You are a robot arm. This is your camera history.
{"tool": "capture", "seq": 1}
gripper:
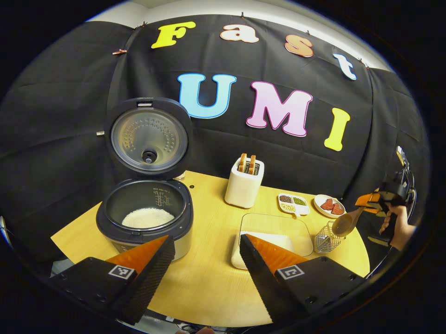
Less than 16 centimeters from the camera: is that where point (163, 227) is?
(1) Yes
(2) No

(2) No

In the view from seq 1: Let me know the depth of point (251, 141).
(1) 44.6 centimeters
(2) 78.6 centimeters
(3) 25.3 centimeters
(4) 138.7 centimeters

(2) 78.6 centimeters

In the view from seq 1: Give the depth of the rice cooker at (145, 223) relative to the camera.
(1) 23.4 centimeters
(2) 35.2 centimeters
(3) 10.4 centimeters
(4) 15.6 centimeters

(2) 35.2 centimeters

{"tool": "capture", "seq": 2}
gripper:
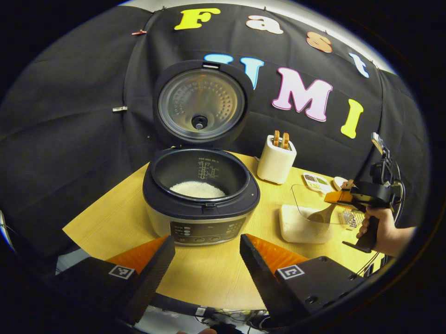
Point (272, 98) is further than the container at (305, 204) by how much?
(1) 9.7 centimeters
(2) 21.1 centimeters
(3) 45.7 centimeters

(2) 21.1 centimeters

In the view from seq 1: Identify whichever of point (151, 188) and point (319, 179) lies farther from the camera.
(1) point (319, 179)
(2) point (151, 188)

(1) point (319, 179)

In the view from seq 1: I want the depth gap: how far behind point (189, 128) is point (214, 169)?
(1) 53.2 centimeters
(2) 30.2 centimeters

(1) 53.2 centimeters

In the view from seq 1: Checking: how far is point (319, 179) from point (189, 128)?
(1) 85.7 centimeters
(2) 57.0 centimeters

(1) 85.7 centimeters

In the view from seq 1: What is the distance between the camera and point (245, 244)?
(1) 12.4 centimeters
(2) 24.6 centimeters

(1) 12.4 centimeters

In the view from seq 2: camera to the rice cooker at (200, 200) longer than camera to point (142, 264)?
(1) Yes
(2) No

(1) Yes

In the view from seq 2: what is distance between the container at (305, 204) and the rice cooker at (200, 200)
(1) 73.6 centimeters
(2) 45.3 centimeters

(2) 45.3 centimeters

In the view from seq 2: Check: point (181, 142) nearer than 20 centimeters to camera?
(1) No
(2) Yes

(1) No

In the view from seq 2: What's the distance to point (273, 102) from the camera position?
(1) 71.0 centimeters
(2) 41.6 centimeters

(1) 71.0 centimeters

